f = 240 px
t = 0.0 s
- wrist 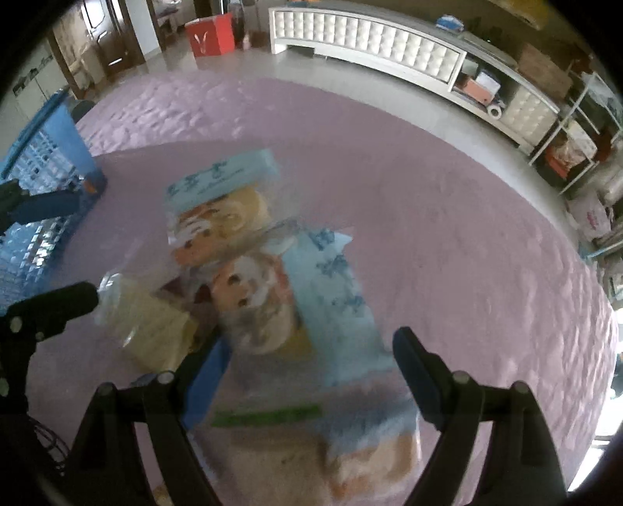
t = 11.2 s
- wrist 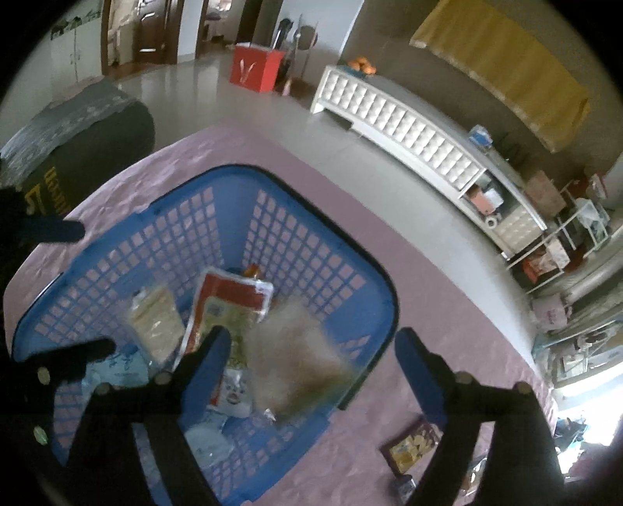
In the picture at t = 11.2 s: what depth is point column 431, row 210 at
Point column 431, row 210 lies at roughly 121.7 cm from the camera.
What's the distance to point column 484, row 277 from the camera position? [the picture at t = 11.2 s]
The estimated depth of point column 484, row 277 from the camera is 109.9 cm.
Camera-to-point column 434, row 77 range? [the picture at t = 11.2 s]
Point column 434, row 77 appears at a camera distance of 103.2 cm.
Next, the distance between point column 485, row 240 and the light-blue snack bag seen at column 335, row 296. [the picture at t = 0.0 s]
distance from point column 485, row 240 to the light-blue snack bag seen at column 335, row 296 is roughly 14.0 cm
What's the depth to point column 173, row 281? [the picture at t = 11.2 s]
The depth of point column 173, row 281 is 19.4 cm.
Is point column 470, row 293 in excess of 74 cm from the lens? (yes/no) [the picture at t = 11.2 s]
yes
